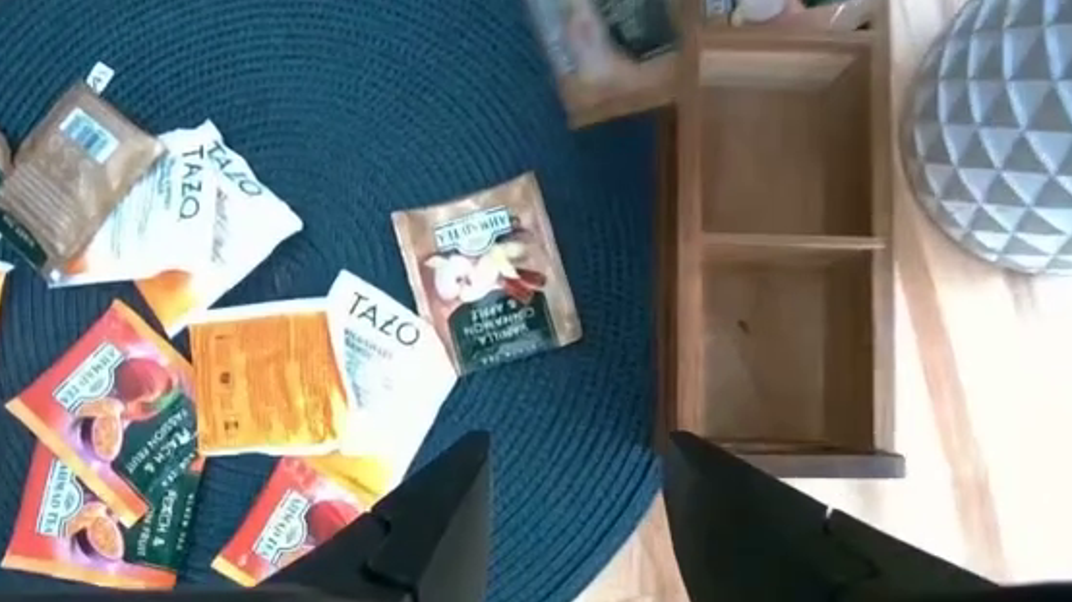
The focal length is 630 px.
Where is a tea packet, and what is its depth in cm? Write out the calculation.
Pixel: (480, 250)
Opposite edges: (464, 198), (512, 359)
Size in the image = √((512 − 464)² + (359 − 198)²) = 168 px
Actual size ≈ 7.5 cm
Depth = focal length × actual size ÷ size in the image = 630 × 7.5 ÷ 168 = 28.1 cm
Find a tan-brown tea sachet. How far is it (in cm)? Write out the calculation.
Pixel: (88, 153)
Opposite edges: (14, 244), (121, 114)
Size in the image = √((121 − 14)² + (244 − 114)²) = 168 px
Actual size ≈ 7.6 cm
Depth = focal length × actual size ÷ size in the image = 630 × 7.6 ÷ 168 = 28.5 cm
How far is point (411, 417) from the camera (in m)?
0.272
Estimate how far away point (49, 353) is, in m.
0.287
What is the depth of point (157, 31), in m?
0.292
